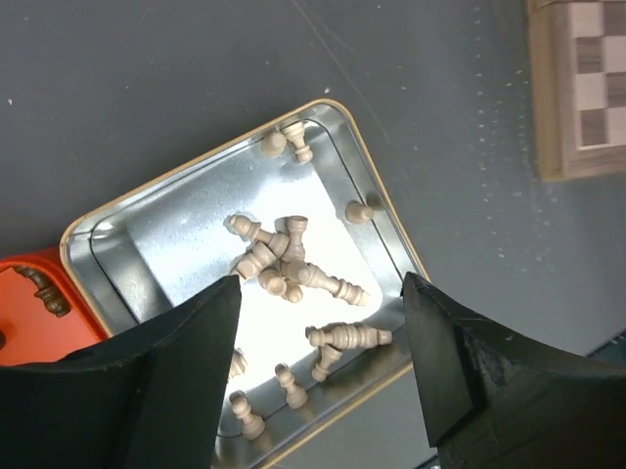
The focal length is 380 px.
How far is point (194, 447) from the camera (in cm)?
9.7
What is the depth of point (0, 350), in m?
0.24
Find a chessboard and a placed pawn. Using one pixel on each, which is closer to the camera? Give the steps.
Chessboard: pixel (577, 39), depth ≈ 31.3 cm
Placed pawn: pixel (296, 395), depth ≈ 27.5 cm
Comparison: 27.5 < 31.3
Answer: placed pawn
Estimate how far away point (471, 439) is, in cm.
8.0
